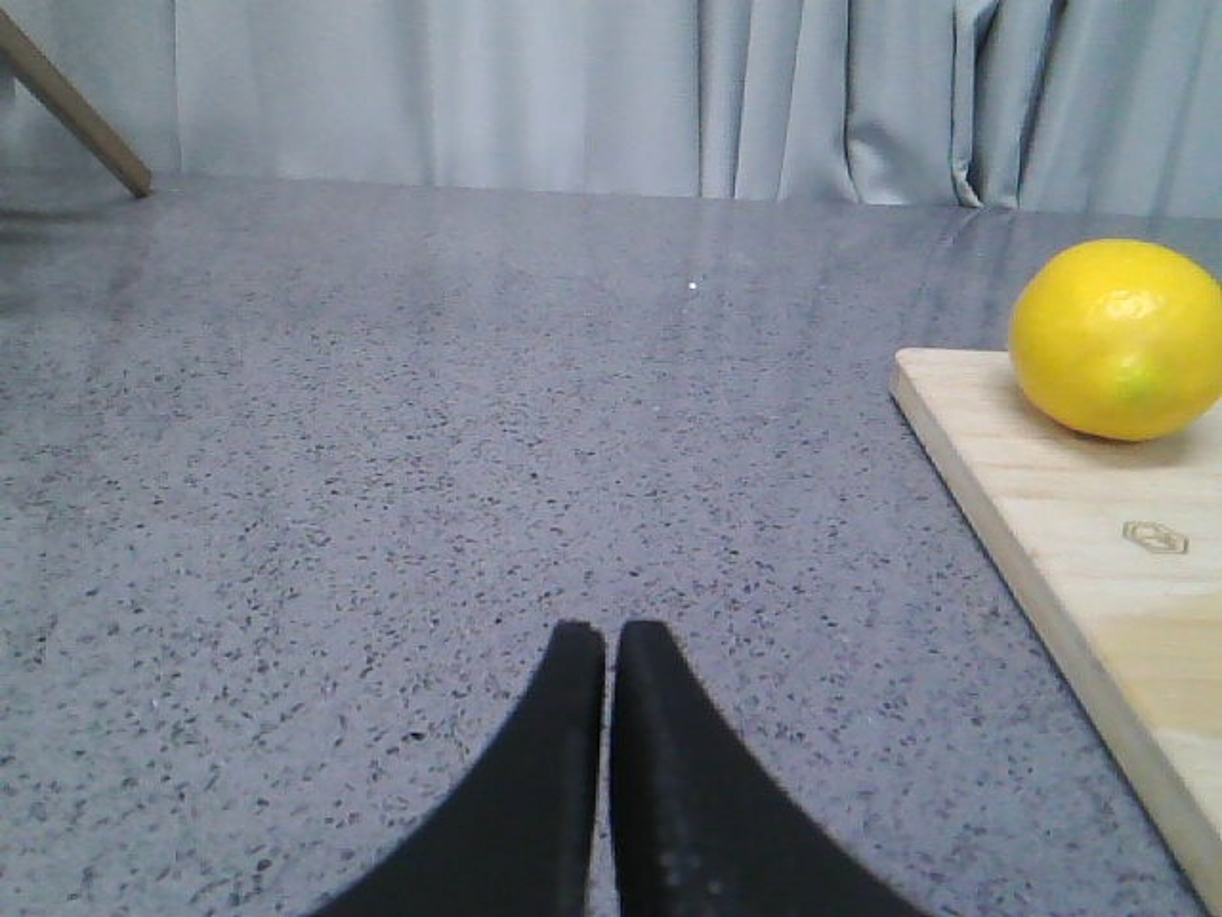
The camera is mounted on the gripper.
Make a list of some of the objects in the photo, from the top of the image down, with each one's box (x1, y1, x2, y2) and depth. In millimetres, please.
yellow fruit: [1008, 239, 1222, 441], 291 mm
wooden cutting board: [892, 350, 1222, 917], 263 mm

